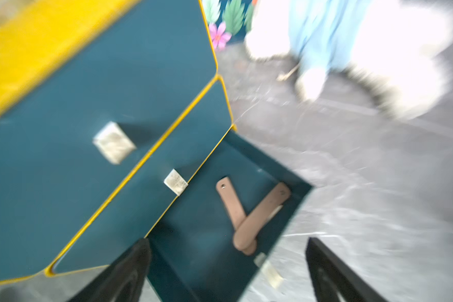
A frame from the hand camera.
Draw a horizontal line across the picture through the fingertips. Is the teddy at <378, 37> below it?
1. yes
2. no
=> 2.
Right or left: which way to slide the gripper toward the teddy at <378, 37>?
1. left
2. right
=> 2.
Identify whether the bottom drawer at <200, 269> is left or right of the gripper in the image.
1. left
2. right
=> 1.
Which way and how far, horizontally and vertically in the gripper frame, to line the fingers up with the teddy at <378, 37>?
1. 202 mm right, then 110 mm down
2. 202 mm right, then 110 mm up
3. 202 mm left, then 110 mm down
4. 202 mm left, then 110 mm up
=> 2.
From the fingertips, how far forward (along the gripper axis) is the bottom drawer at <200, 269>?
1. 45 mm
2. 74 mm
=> 2.
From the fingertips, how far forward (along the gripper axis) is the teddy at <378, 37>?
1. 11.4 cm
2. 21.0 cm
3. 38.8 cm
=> 2.
